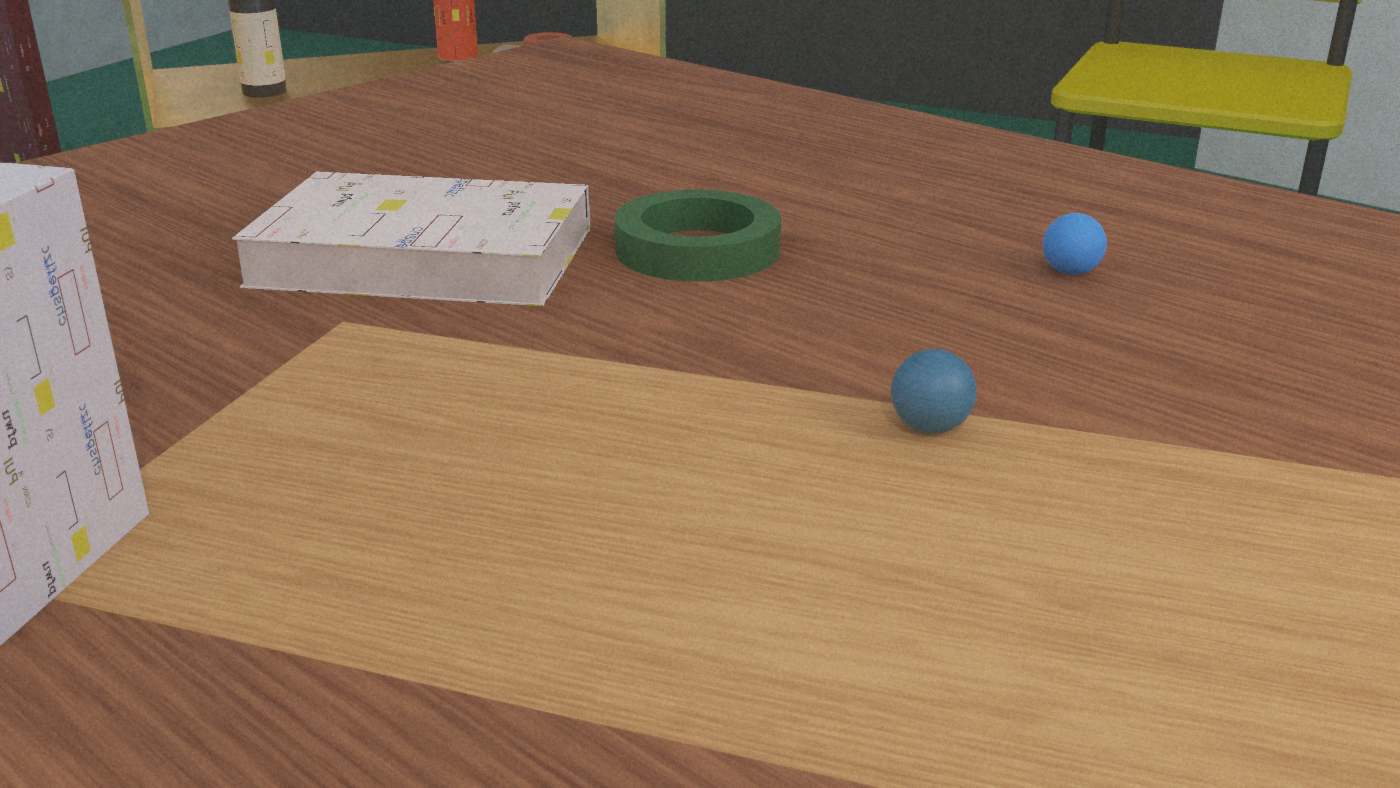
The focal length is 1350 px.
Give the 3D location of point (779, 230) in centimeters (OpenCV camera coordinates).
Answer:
(5.3, -10.8, 89.6)

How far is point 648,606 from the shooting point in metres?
0.557

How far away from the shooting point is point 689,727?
1.613 ft

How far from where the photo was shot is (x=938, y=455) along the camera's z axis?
2.192ft

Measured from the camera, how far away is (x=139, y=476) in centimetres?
60.8

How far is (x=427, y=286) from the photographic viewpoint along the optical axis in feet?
2.749

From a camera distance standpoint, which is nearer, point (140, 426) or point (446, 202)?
point (140, 426)

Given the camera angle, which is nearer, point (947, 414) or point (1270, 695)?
point (1270, 695)

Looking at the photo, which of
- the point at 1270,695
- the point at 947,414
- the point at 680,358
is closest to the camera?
the point at 1270,695

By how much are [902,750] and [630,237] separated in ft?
1.541

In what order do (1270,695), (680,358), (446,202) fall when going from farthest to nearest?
(446,202)
(680,358)
(1270,695)

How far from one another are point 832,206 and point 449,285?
0.307 m

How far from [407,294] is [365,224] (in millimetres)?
59

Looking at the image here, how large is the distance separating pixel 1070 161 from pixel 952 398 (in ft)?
1.647

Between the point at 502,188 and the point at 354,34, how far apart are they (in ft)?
12.812

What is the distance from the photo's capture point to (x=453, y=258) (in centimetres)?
82.7

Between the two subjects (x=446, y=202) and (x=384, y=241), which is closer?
(x=384, y=241)

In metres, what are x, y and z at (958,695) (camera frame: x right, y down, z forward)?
(0.097, 0.113, 0.508)

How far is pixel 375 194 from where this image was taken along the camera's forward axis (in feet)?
3.000

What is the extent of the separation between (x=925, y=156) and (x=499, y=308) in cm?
43.6

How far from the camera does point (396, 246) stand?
32.61 inches

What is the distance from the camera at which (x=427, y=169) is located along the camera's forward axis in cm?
107.0

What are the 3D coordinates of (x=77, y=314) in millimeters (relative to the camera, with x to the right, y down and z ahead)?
(-256, -33, 555)
